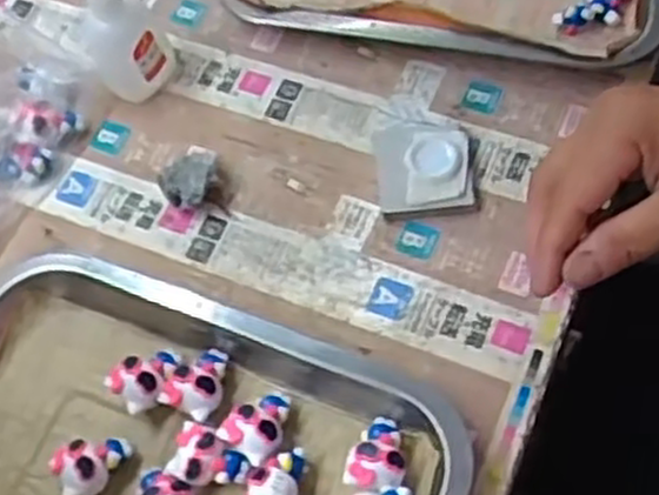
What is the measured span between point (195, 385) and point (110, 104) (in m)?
0.191

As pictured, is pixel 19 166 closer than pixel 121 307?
No

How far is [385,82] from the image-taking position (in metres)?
0.516

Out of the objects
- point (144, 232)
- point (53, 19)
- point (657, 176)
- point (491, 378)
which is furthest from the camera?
point (53, 19)

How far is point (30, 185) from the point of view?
523 millimetres

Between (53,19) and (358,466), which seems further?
(53,19)

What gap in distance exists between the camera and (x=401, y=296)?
46.2 cm

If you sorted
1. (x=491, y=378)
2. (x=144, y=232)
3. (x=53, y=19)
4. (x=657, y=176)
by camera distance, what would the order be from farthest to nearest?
(x=53, y=19), (x=144, y=232), (x=491, y=378), (x=657, y=176)

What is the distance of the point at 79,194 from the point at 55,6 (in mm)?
136

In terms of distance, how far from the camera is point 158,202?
1.667ft

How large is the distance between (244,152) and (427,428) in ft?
0.617

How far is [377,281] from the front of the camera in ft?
1.532

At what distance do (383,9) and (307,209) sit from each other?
0.395 ft

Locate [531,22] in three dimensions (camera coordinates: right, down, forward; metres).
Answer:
(0.115, -0.128, 0.516)

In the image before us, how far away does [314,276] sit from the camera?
1.560 feet

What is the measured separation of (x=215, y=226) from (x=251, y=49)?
4.54 inches

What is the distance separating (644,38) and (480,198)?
121 millimetres

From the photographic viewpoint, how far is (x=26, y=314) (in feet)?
1.581

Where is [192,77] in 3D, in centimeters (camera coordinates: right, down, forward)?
(-8.1, -10.0, 54.5)

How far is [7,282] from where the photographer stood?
0.473 m

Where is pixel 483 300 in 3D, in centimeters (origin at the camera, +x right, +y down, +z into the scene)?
(7.6, 2.6, 45.4)

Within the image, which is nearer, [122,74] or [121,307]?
[121,307]

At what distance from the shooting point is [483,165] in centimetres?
49.0
